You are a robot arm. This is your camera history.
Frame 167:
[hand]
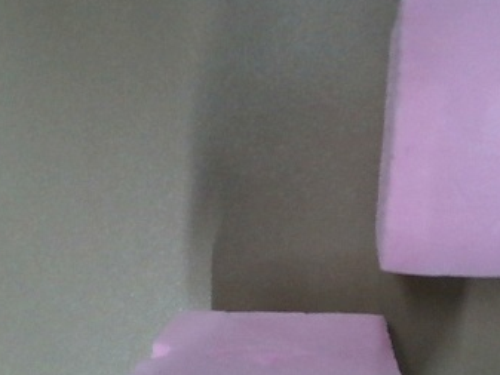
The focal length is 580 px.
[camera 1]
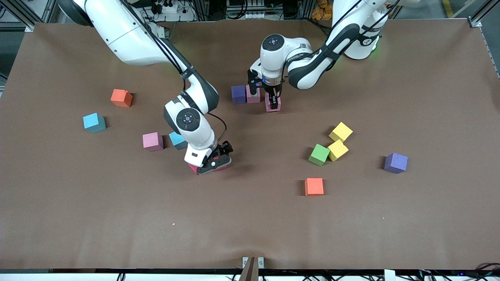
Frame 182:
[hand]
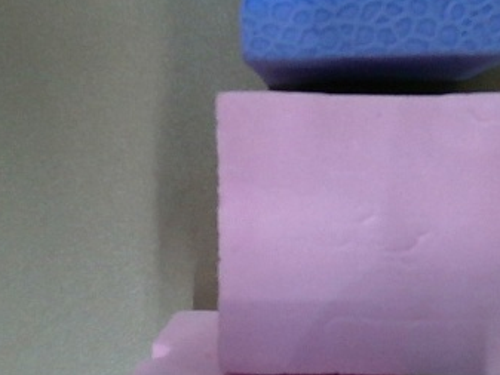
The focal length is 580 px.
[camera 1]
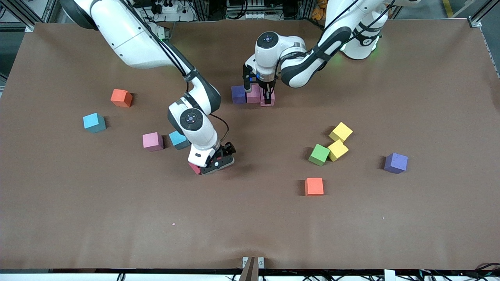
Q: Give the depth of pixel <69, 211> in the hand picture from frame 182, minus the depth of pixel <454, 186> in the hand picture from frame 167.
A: 0.067 m.
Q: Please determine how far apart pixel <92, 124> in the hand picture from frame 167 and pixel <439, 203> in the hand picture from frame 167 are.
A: 0.119 m.
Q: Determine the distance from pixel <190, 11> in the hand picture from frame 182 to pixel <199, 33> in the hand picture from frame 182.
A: 0.007 m.
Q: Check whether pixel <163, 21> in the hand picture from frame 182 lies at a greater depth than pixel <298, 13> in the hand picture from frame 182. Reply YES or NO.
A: YES.
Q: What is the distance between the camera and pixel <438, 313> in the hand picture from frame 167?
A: 0.178 m.
